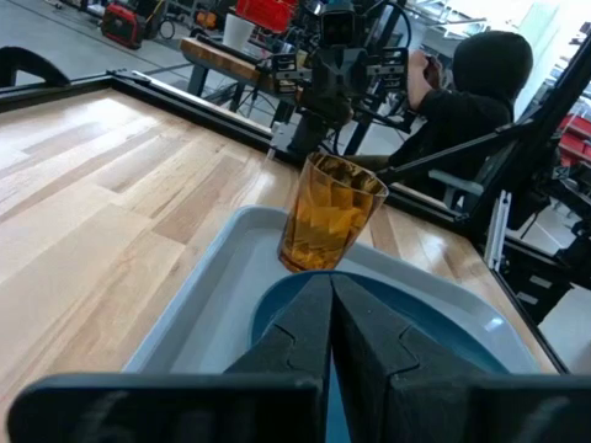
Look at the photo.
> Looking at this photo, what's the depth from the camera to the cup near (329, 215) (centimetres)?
~41.3 centimetres
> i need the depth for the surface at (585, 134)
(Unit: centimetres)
~474.2 centimetres
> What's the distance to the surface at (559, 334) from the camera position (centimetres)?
~267.3 centimetres
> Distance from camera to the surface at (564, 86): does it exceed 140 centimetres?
Nope
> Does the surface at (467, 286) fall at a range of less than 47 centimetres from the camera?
Nope
